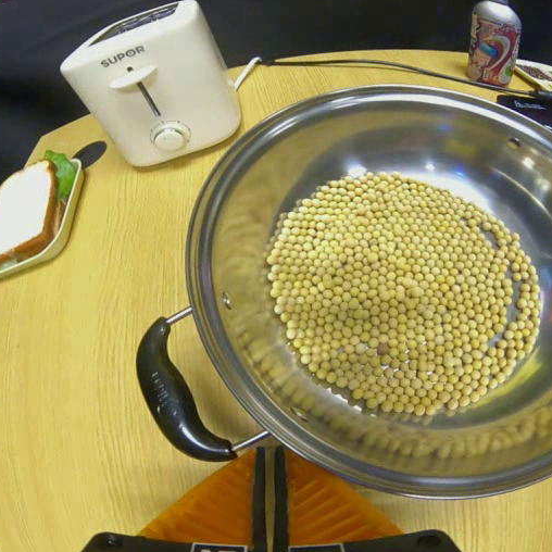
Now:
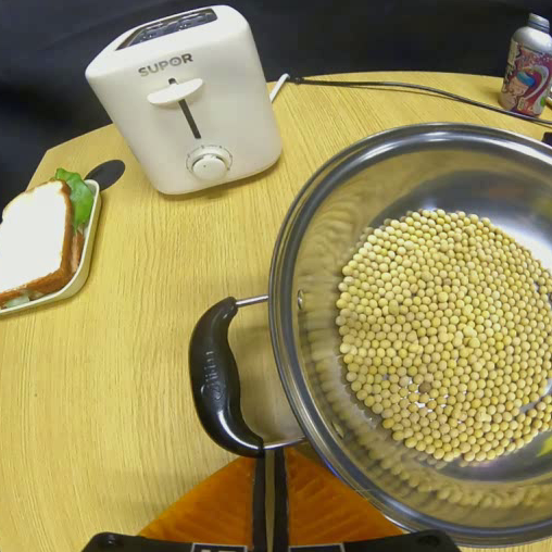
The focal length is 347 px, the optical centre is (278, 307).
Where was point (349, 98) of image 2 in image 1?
[313, 75]
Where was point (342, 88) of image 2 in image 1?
[309, 67]
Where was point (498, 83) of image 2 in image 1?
[466, 56]
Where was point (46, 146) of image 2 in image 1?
[40, 132]
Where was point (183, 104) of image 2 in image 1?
[141, 88]
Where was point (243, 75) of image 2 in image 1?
[198, 60]
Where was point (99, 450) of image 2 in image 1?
[65, 390]
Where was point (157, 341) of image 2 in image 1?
[119, 291]
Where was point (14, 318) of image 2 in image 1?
[4, 282]
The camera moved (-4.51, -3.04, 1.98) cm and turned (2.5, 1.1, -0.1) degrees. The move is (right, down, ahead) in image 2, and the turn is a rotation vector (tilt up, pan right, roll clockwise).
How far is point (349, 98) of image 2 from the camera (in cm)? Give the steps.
Same point in image 1: (313, 75)
Lens distortion: too large to triangulate
Depth by eye ~ 33.1 cm
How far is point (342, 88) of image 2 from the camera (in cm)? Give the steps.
Same point in image 1: (309, 67)
Lens distortion: too large to triangulate
Depth by eye ~ 34.4 cm
